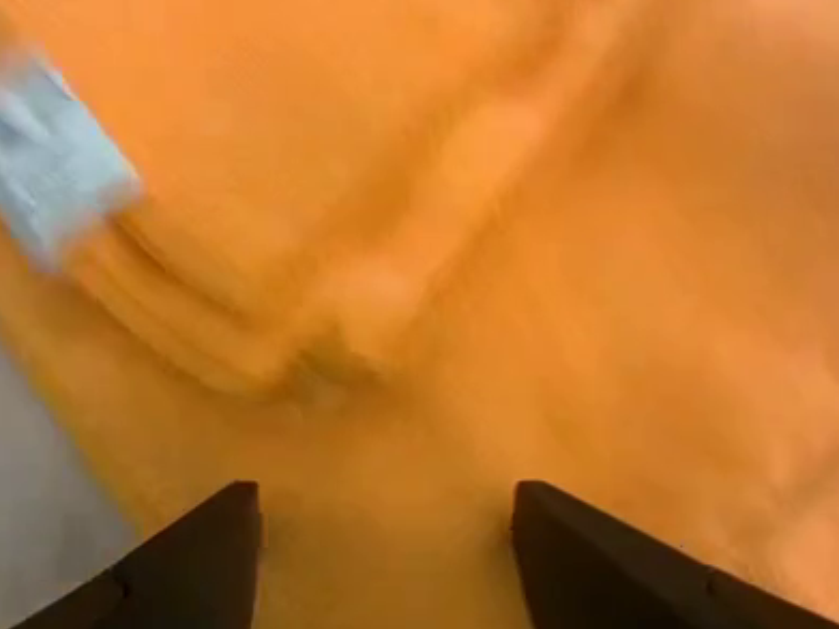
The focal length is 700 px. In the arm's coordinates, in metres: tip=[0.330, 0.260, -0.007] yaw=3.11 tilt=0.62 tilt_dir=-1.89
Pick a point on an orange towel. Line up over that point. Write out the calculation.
Orange towel: pixel (711, 344)
Spot straight below the gripper: (398, 507)
Error right in the picture ≈ 0.053 m
Error up in the picture ≈ 0.028 m
Picture right, in the arm's axes = (cos(yaw), sin(yaw)) = (cos(3.11), sin(3.11)) = (-1.000, 0.032)
Picture up, in the arm's axes = (-sin(yaw), cos(yaw)) = (-0.032, -1.000)
Move = error right × picture right + error up × picture up = 0.053 × (-1.000, 0.032) + 0.028 × (-0.032, -1.000) = (-0.054, -0.026) m
New position = tip + move = (0.330, 0.260) + (-0.054, -0.026) = (0.276, 0.234) m
Distance to move = √((-0.054)² + (-0.026)²) = 0.060 m
Lined up to begin with (within 0.02 m)? 0.060 ≥ 0.02, so no
